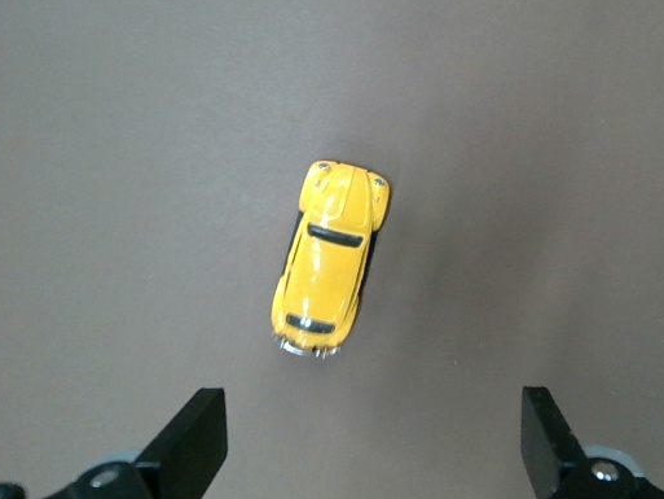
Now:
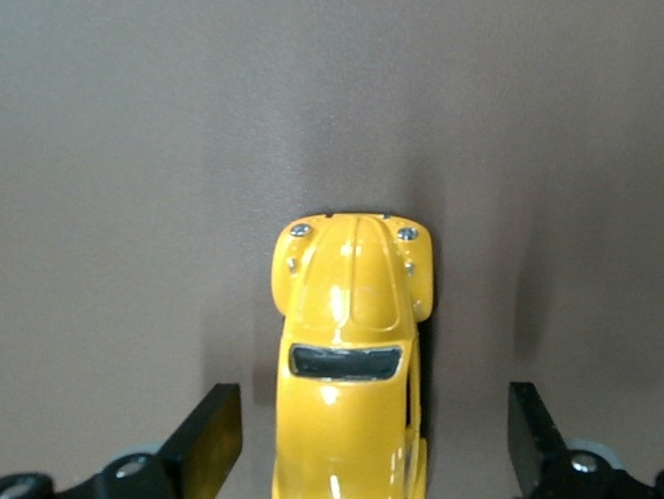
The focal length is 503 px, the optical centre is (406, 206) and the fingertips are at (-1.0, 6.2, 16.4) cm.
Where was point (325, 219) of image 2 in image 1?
[336, 164]
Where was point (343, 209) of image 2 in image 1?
[344, 161]
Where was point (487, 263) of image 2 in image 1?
[415, 210]
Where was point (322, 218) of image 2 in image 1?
[335, 163]
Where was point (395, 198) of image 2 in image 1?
[374, 163]
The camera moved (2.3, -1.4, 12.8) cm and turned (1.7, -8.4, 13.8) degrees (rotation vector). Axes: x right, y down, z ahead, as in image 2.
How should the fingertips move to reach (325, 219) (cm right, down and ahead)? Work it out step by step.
Same point in image 1: (336, 164)
Lens distortion: small
With the camera's turn undone = (336, 164) rotated by (-1.7, 8.4, -13.8) degrees = (403, 188)
Parallax in x = 403 − 325 = 78 px
Pixels from centre = 403 − 406 = -3 px
Depth = (focal length × move right − pixels from centre × move ahead) ÷ parallax = (503 × 2.3 − (-3) × 12.8) ÷ 78 = (1156.9 − (-38.4)) ÷ 78 = 1195.3 ÷ 78 = 15.3 cm
Right of the camera = (x − centre x) × depth ÷ focal length = (325 − 406) × 15.3 ÷ 503 = -2.5 cm
Down from the camera = (y − centre y) × depth ÷ focal length = (219 − 206) × 15.3 ÷ 503 = 0.4 cm
From the fingertips = (right, down, depth) − fingertips = (-2.5, 0.4, 15.3) − (-1.0, 6.2, 16.4) = (-1.5, -5.8, -1.1) cm
Is that point where the fingertips would close? no
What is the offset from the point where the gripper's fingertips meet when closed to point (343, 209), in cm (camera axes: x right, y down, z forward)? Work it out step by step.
Same point in image 1: (344, 161)
Lens distortion: small
With the camera's turn undone = (344, 161) rotated by (-1.7, 8.4, -13.8) degrees = (410, 183)
Parallax in x = 410 − 343 = 67 px
Pixels from centre = 410 − 406 = 4 px
Depth = (focal length × move right − pixels from centre × move ahead) ÷ parallax = (503 × 2.3 − 4 × 12.8) ÷ 67 = (1156.9 − 51.2) ÷ 67 = 1105.7 ÷ 67 = 16.5 cm
Right of the camera = (x − centre x) × depth ÷ focal length = (343 − 406) × 16.5 ÷ 503 = -2.1 cm
Down from the camera = (y − centre y) × depth ÷ focal length = (209 − 206) × 16.5 ÷ 503 = 0.1 cm
From the fingertips = (right, down, depth) − fingertips = (-2.1, 0.1, 16.5) − (-1.0, 6.2, 16.4) = (-1.1, -6.1, 0.1) cm
Is that point where the fingertips would close? no
